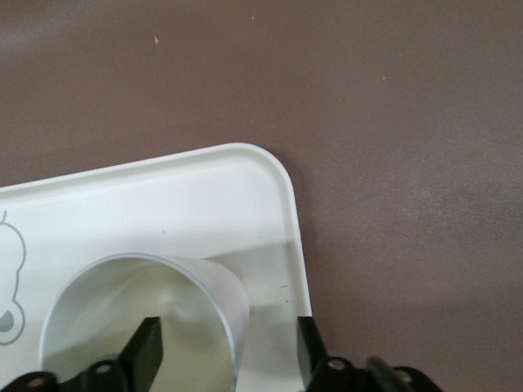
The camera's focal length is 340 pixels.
Tell me the sideways distance I'd have to cover to line up with the white cup at (215, 331).
left by 8 millimetres
For the gripper to line up with the white cup at (215, 331), what vertical move in the end effector's frame is needed?
down by 15 millimetres
